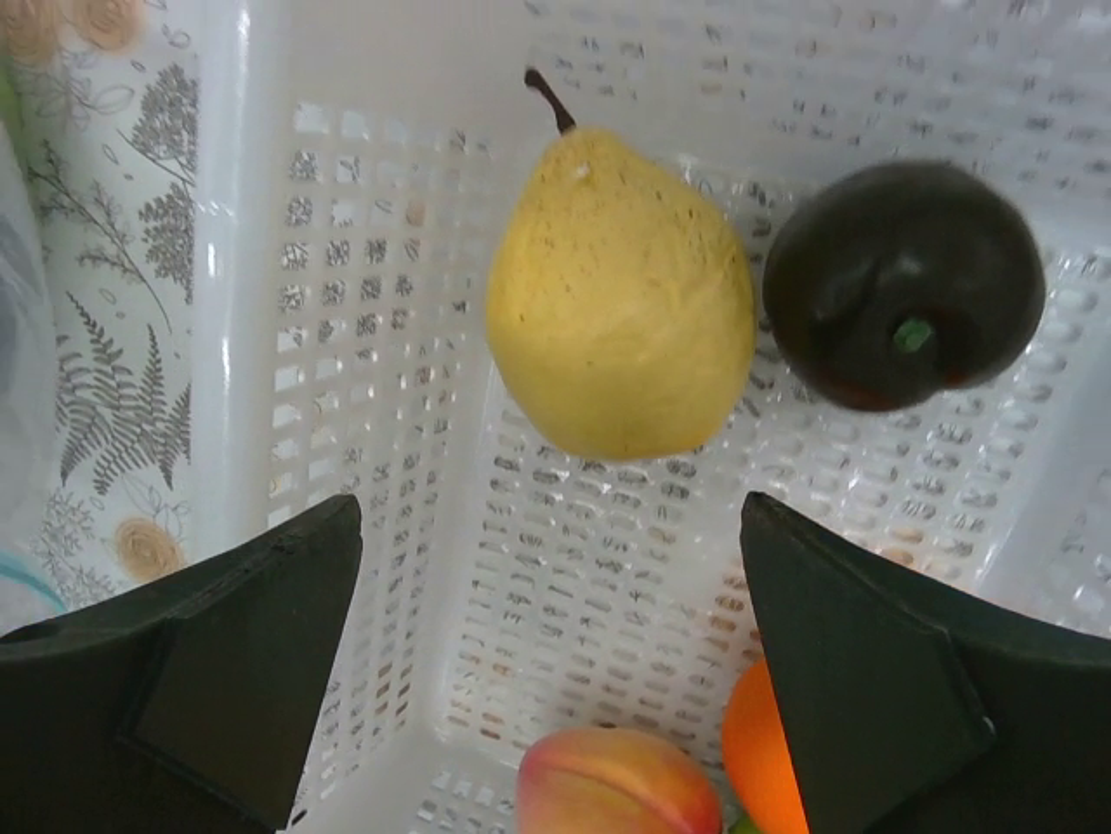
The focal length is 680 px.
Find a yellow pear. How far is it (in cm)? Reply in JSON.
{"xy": [620, 296], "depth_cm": 15.9}
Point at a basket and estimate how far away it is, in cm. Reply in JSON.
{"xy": [348, 348], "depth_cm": 18.8}
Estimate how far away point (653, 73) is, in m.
0.207
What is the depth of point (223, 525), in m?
0.174
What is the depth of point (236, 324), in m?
0.155
